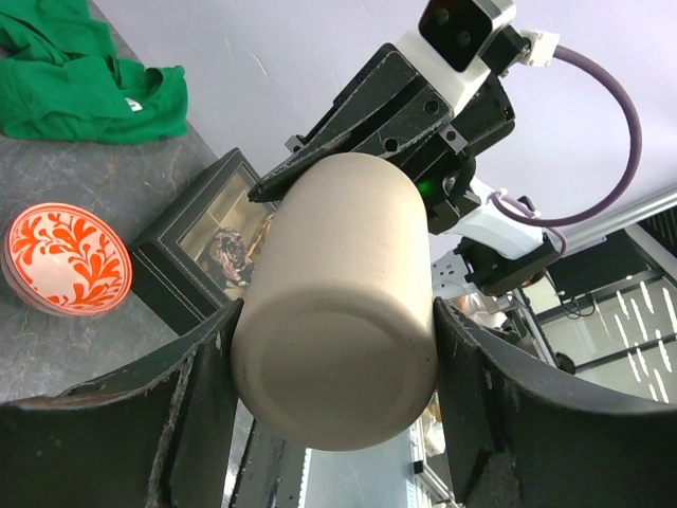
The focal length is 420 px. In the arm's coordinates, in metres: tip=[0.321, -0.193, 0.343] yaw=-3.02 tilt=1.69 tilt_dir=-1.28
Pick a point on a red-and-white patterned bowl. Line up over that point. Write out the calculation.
Red-and-white patterned bowl: at (65, 261)
Going straight down, the gripper lands at: (339, 307)
Gap right in the picture ≈ -0.038 m
Gap up in the picture ≈ 0.219 m
Picture right, in the arm's axes = (cos(yaw), sin(yaw)) = (cos(-3.02), sin(-3.02)) = (-0.993, -0.121)
Picture up, in the arm's axes = (-sin(yaw), cos(yaw)) = (0.121, -0.993)
Move = gap right × picture right + gap up × picture up = -0.038 × (-0.993, -0.121) + 0.219 × (0.121, -0.993) = (0.064, -0.213) m
Goal = tip + move = (0.321, -0.193) + (0.064, -0.213) = (0.385, -0.406) m
Length of the move = √(0.064² + (-0.213)²) = 0.222 m
Already lined up (within 0.02 m)? 0.222 ≥ 0.02, so no
